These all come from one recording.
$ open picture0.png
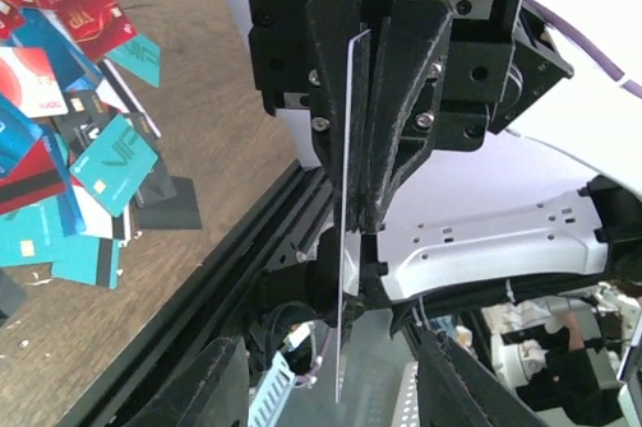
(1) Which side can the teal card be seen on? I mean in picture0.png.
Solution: left
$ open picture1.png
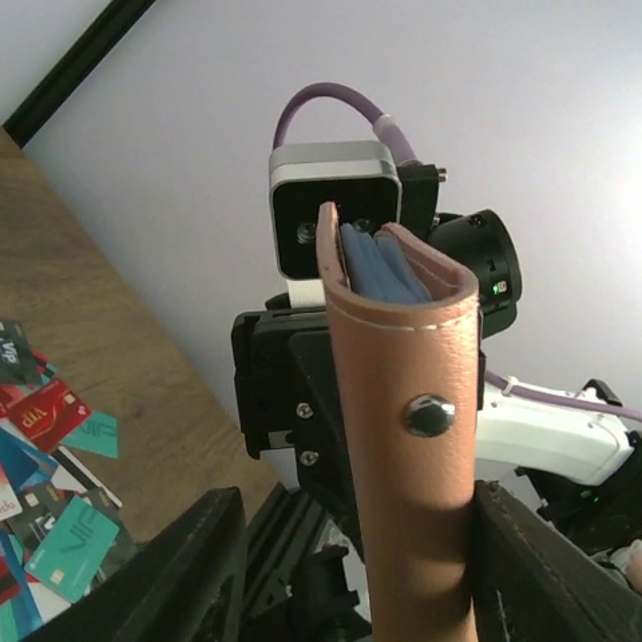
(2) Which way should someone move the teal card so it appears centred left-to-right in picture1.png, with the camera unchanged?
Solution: right
